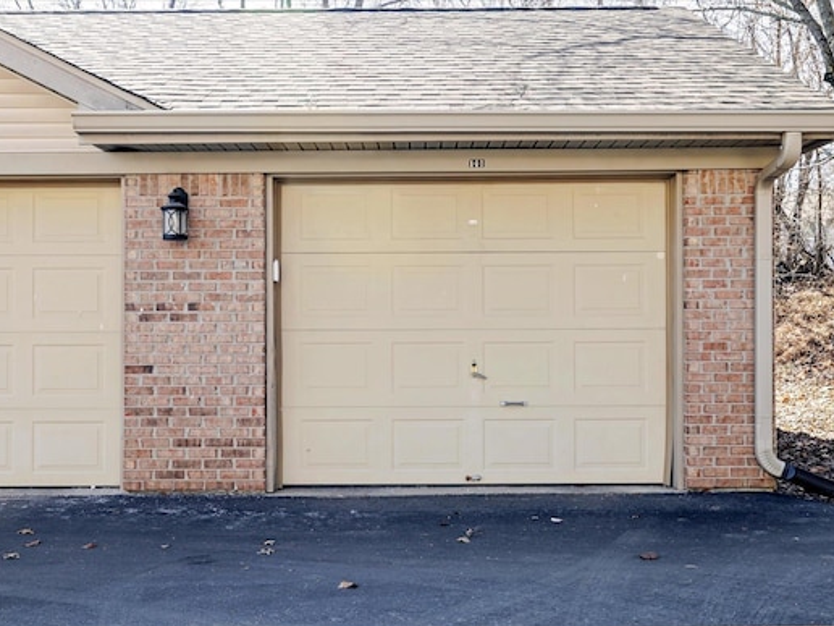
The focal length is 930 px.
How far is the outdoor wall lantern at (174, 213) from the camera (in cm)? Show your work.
Endpoints: (176, 187), (176, 240)
True size ≈ 41.2 cm
Apparent size = 240 - 187 = 53 px
Distance = focal length × true size / apparent size = 930 × 41.2 / 53 = 722.9 cm
